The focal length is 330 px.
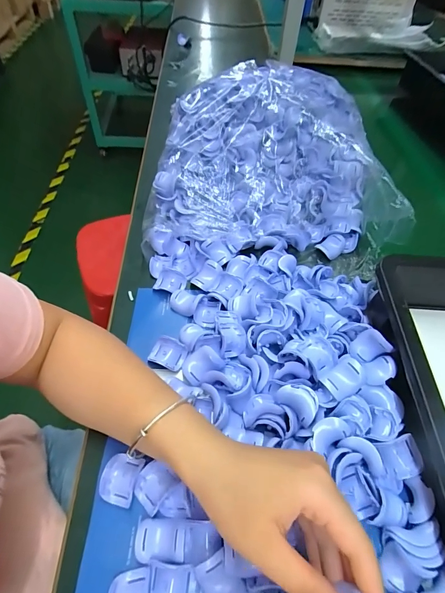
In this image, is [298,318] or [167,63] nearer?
[298,318]

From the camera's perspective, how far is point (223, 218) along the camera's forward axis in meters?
0.449

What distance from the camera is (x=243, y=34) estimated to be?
3.323ft

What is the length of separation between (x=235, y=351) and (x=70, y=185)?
6.446 feet

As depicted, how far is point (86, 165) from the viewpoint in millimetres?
1881

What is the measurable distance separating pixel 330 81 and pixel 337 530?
0.633m

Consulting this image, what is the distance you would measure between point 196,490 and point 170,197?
1.241 ft

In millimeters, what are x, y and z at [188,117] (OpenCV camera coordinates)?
(-53, -284, 526)

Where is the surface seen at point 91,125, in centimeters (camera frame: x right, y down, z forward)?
(-72.7, -94.6, 183.7)

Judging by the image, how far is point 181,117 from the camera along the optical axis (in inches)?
20.94

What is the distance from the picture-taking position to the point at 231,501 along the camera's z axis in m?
0.205

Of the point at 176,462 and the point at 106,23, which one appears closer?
the point at 176,462

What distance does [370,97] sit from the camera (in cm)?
96.9

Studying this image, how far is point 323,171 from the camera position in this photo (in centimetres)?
48.0

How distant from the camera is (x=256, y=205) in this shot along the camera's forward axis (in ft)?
1.478

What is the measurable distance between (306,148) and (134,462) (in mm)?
465

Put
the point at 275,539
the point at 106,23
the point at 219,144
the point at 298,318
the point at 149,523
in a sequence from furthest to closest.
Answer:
the point at 106,23 → the point at 219,144 → the point at 298,318 → the point at 149,523 → the point at 275,539

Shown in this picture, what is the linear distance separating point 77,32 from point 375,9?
59.12 inches

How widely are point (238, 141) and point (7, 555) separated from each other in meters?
0.559

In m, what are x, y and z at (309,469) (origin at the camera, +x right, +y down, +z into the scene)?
(0.052, 0.103, 0.198)

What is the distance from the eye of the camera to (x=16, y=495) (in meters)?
0.324

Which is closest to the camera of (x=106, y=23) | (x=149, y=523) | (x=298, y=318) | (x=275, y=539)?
(x=275, y=539)

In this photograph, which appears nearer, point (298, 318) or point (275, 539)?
point (275, 539)
